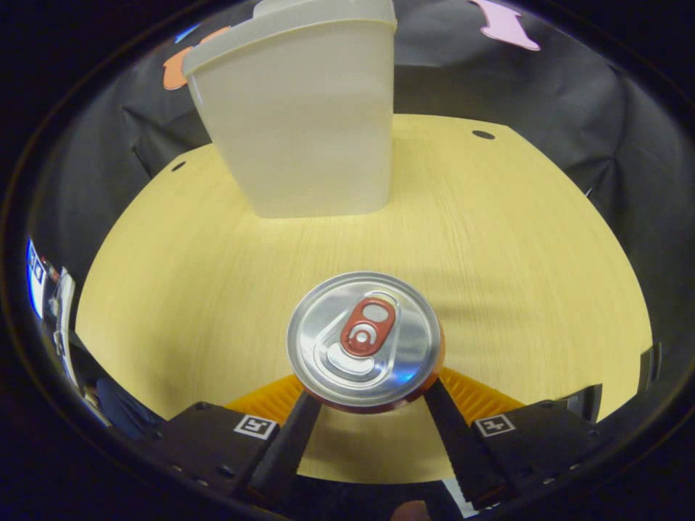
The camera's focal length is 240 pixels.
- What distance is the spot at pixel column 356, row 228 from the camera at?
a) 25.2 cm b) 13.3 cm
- a
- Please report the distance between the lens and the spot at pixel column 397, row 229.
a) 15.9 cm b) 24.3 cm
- b
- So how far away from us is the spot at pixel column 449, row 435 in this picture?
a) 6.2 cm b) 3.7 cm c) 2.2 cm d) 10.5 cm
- a
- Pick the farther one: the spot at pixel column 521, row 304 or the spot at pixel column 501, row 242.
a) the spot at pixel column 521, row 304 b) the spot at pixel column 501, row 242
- b
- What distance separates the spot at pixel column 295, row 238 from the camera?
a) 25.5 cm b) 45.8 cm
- a
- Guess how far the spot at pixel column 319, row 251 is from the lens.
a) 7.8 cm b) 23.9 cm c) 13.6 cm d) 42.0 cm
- b
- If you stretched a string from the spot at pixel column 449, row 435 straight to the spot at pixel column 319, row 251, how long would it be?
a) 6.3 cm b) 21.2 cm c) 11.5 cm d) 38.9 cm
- b
